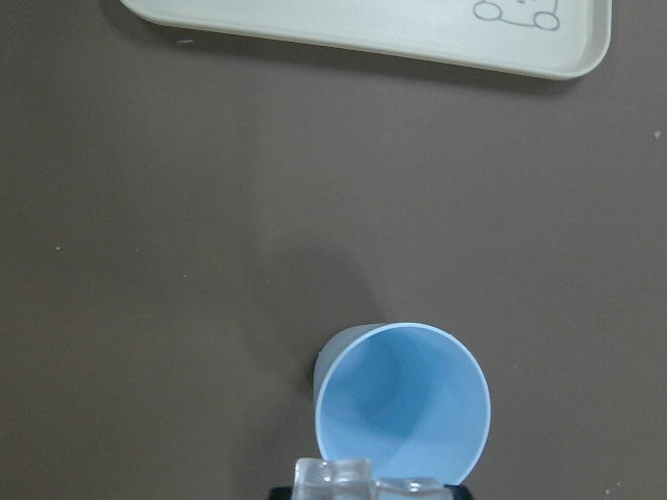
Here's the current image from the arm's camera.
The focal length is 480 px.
Need to know the nearer one: the point at [436, 25] or the point at [449, 348].
A) the point at [436, 25] B) the point at [449, 348]
-> B
i need the depth for the point at [567, 467]
A) 1.284 m B) 0.303 m C) 2.640 m D) 0.624 m
-> B
Which is further off, the point at [435, 419] or the point at [447, 208]?
A) the point at [435, 419] B) the point at [447, 208]
-> B
What distance is the point at [6, 324] from the camera at?
A) 0.028 m B) 0.255 m C) 0.122 m D) 0.058 m
-> B
the point at [444, 184] further than 0.13 m from cam
A) No B) Yes
-> B
Not the pixel distance, the real one: how far is the point at [447, 208] from the point at [436, 25]?
A) 0.114 m B) 0.407 m C) 0.215 m
-> A
How long would a straight line from the point at [567, 467] to the point at [435, 419] be?
A) 0.125 m B) 0.291 m C) 0.191 m
-> A
